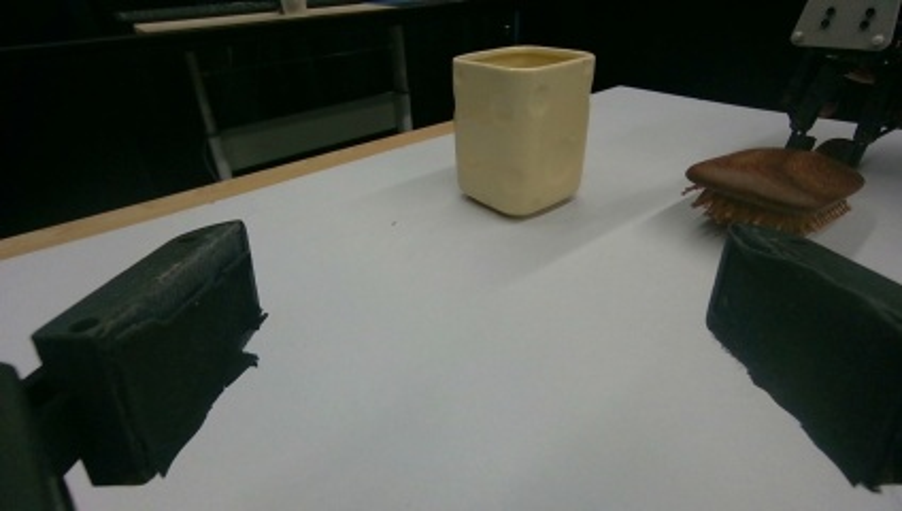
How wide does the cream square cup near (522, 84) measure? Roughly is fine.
approximately 10 centimetres
